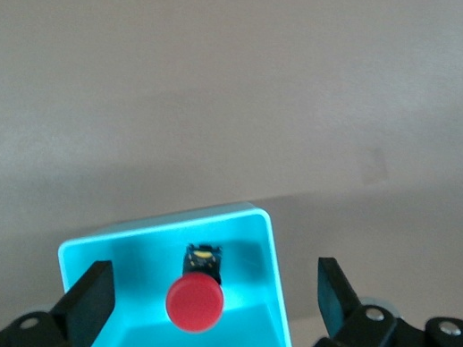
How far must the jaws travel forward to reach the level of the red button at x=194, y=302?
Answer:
5.4 centimeters.
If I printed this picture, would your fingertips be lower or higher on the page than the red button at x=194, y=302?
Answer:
Higher.
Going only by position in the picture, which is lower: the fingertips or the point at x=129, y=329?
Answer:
The point at x=129, y=329.
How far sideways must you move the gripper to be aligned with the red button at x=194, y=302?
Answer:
Left by 1.9 centimeters.
